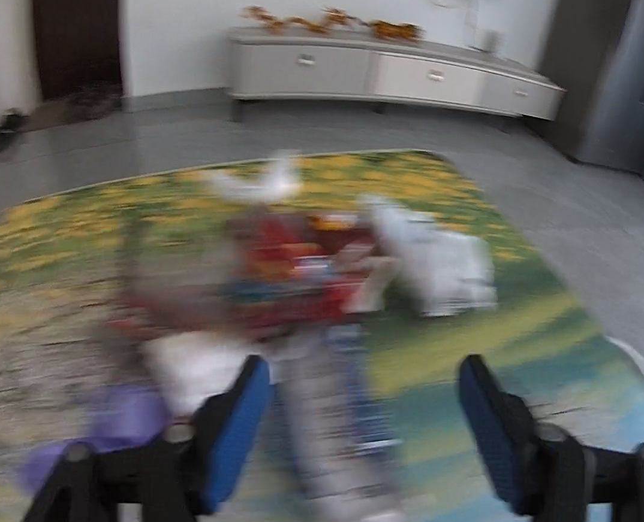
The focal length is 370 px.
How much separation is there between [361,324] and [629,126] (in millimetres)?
2326

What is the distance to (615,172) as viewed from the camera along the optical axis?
1767mm

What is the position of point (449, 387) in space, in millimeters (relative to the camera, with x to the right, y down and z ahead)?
(82, 83, 220)

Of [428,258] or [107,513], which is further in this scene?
[428,258]

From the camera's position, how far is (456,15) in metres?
1.576

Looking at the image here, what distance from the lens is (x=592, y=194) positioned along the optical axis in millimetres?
1462

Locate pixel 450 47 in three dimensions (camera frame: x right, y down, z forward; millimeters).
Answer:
(660, -1161, 1656)

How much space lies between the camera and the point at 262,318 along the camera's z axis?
0.215 meters

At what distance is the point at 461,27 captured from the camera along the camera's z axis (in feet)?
5.337

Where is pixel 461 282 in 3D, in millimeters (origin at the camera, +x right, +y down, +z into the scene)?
(99, 15, 250)

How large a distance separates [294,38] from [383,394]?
1536 mm

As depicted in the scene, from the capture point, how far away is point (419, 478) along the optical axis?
0.577 feet

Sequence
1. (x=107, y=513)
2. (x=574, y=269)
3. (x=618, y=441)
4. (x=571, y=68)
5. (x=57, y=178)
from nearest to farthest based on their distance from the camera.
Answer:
(x=107, y=513)
(x=618, y=441)
(x=574, y=269)
(x=57, y=178)
(x=571, y=68)

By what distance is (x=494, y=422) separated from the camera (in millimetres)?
76

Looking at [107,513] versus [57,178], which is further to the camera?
[57,178]

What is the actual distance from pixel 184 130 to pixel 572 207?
1.751 meters

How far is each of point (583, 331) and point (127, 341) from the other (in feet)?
1.186

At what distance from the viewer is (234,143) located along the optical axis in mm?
1407

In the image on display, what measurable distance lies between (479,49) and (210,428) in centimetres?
227.5

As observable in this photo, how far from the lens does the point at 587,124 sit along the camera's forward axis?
60.02 inches

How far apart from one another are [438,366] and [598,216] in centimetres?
160.3

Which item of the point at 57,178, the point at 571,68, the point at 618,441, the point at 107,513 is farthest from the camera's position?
the point at 571,68

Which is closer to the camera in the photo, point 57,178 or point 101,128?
point 57,178
